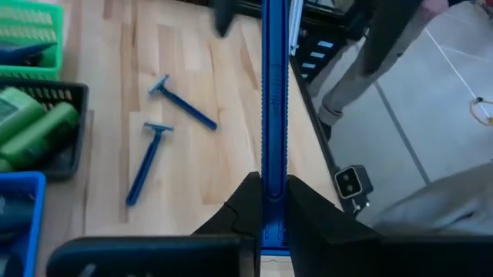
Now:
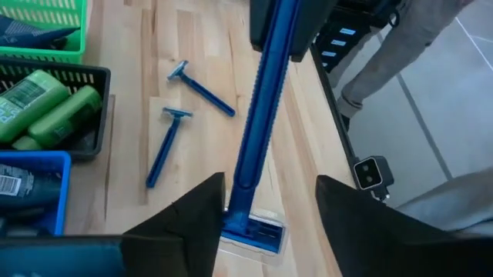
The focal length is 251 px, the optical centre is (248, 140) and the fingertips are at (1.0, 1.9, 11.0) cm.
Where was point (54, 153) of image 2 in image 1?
[27, 174]
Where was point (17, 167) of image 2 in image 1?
out of view
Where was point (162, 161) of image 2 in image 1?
[143, 178]
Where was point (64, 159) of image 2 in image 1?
[38, 180]
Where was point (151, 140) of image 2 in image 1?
[132, 156]
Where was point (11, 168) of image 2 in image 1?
out of view
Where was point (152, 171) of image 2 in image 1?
[133, 187]
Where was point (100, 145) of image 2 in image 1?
[77, 163]
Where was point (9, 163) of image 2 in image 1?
out of view
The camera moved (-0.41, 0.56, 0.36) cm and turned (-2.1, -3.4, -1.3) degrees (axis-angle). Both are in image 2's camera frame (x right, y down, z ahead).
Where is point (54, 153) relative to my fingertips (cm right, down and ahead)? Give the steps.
Match in image 1: (27, 174)
Lens distortion: small
Without the rotation = (27, 174) rotated by (2.1, 3.4, 1.3) degrees = (52, 159)
Disparity in y = 159 - 153 = 6 px, too small to triangulate
Depth by eye ≈ 23.5 cm
Right of the camera ≈ -18.5 cm
Down from the camera ≈ 1.2 cm
From the fingertips = (right, down, depth) - fingertips = (-18.5, 1.2, 23.5) - (1.0, 1.9, 11.0) = (-19.5, -0.7, 12.5) cm
If I closed now, would that point be between the fingertips? no
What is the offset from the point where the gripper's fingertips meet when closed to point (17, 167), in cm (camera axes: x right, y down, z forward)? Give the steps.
Match in image 1: out of view, so can't triangulate
Depth by eye ≈ 23.1 cm
Right of the camera ≈ -21.6 cm
Down from the camera ≈ 2.5 cm
From the fingertips = (right, down, depth) - fingertips = (-21.6, 2.5, 23.1) - (1.0, 1.9, 11.0) = (-22.6, 0.6, 12.1) cm
If I closed now, would that point be between the fingertips? no
